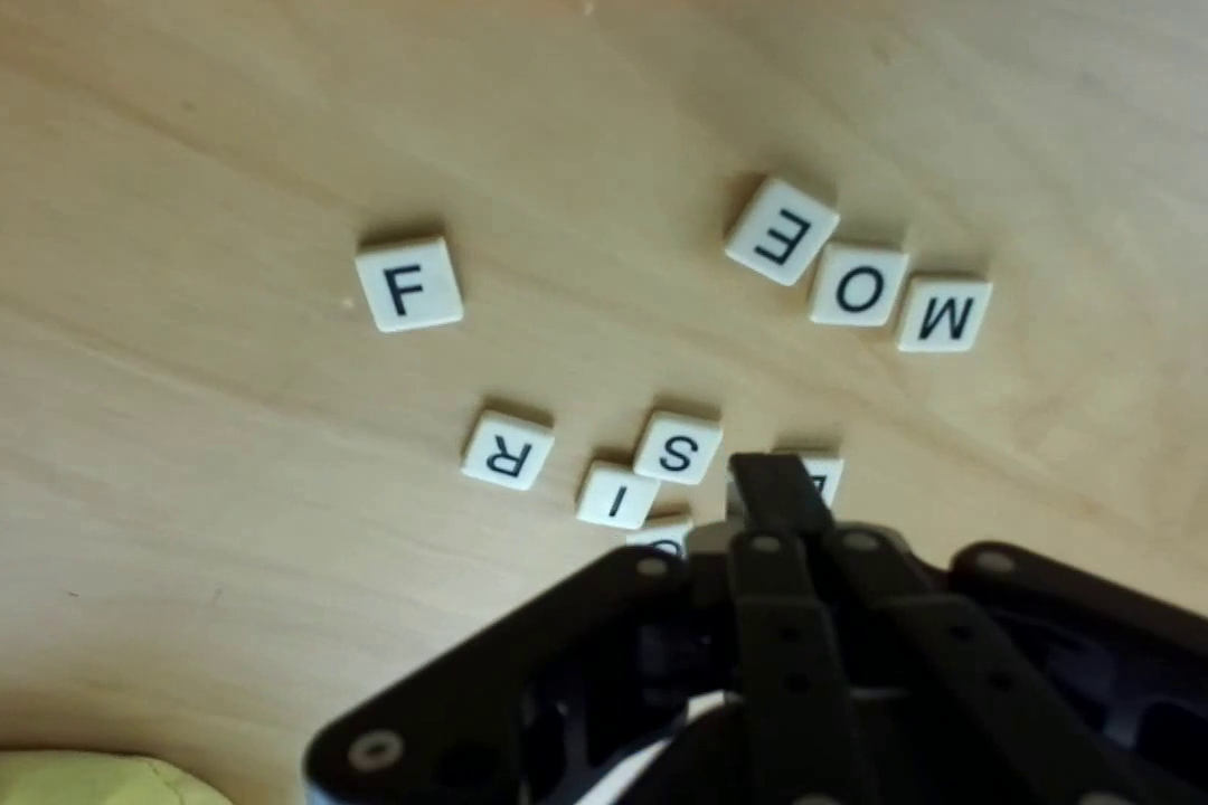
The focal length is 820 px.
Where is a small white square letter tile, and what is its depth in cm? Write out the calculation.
Position in the image: (947, 303)
Endpoints: (903, 314), (984, 316)
Apparent size = √((984 − 903)² + (316 − 314)²) = 81 px
Actual size ≈ 2.0 cm
Distance = focal length × actual size ÷ apparent size = 820 × 2.0 ÷ 81 = 20.2 cm
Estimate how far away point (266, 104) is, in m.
0.154
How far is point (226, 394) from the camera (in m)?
0.190
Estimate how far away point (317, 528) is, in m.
0.215
